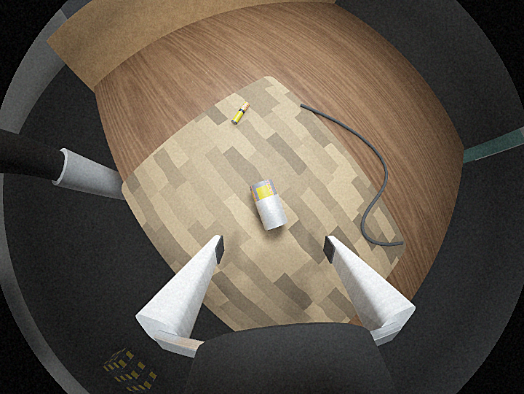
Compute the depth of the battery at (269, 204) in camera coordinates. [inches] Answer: 8.4 in
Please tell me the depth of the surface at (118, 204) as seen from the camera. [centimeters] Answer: 87.8 cm
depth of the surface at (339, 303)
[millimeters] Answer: 238 mm
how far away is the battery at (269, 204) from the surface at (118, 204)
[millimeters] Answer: 1186 mm
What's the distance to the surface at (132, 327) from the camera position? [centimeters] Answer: 76.3 cm
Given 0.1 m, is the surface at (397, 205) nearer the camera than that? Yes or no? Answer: no
